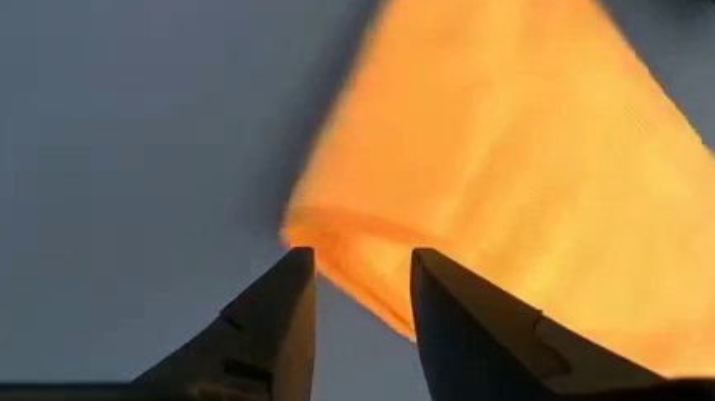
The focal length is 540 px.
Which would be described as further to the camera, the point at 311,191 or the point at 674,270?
the point at 674,270

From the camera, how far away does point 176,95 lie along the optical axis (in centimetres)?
16.1

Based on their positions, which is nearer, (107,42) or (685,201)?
(107,42)

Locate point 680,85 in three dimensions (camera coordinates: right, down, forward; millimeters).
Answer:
(151, -54, 264)

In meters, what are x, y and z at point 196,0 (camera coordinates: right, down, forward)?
(-0.051, -0.063, 0.163)

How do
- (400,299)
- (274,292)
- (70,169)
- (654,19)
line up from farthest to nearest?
(654,19) → (400,299) → (70,169) → (274,292)

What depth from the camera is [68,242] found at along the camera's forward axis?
14.9 centimetres

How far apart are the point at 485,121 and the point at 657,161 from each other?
0.324 feet

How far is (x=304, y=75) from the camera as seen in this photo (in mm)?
180

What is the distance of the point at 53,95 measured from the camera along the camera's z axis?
0.477 feet

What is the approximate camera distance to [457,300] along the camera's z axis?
3.26 inches

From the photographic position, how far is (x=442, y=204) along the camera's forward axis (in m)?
0.20

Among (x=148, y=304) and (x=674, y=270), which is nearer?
(x=148, y=304)

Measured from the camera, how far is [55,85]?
0.15 metres

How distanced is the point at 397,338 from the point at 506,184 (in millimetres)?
71

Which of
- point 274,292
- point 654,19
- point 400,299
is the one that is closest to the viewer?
point 274,292

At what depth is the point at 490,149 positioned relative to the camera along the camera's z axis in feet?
0.68

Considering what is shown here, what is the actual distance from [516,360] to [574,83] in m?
0.19

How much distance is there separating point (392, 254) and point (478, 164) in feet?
0.16

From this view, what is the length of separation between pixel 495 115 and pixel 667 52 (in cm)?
11.2

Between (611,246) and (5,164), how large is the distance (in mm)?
230

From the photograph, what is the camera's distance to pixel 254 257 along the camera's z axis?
17.4cm

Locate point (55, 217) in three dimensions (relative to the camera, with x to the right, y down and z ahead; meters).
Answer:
(-0.086, 0.005, 0.147)
